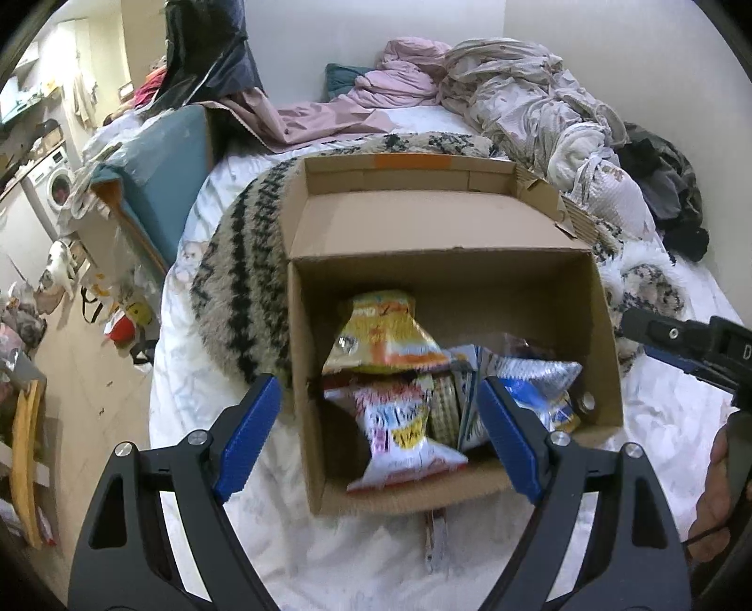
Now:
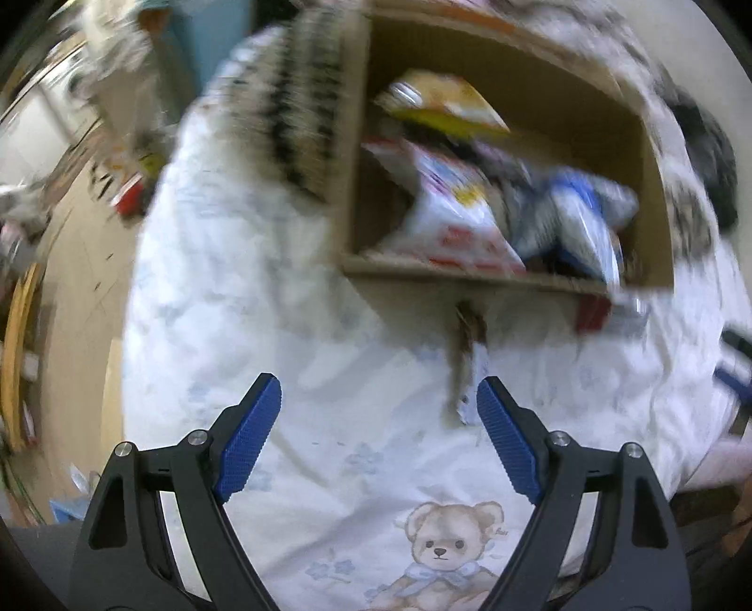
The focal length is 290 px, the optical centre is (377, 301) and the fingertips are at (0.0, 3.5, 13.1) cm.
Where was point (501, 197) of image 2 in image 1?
[452, 383]
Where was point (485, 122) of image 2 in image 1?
[420, 356]
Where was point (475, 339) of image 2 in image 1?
[434, 517]
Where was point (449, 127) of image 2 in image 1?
[388, 370]
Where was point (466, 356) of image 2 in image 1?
[428, 529]
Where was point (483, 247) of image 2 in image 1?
[426, 468]
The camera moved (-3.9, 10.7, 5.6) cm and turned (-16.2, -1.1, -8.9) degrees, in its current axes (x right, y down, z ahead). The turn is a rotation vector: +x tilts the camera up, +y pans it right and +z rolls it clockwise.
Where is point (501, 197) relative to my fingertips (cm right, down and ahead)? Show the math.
In image 1: (452, 383)
Lens distortion: too large to triangulate
Depth by eye ≈ 22.8 cm
Right of the camera ≈ 10.9 cm
Down from the camera ≈ -9.2 cm
From the fingertips = (right, down, depth) - fingertips = (10.9, -9.2, 22.8) - (0.0, 3.5, 13.1) = (10.9, -12.7, 9.7) cm
Would the fingertips close on that exact spot? no
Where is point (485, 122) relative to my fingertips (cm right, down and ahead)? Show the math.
In image 1: (420, 356)
Lens distortion: too large to triangulate
Depth by eye ≈ 16.0 cm
Right of the camera ≈ 7.3 cm
Down from the camera ≈ -12.2 cm
From the fingertips = (right, down, depth) - fingertips = (7.3, -12.2, 16.0) - (0.0, 3.5, 13.1) = (7.3, -15.7, 2.9) cm
Would the fingertips close on that exact spot? no
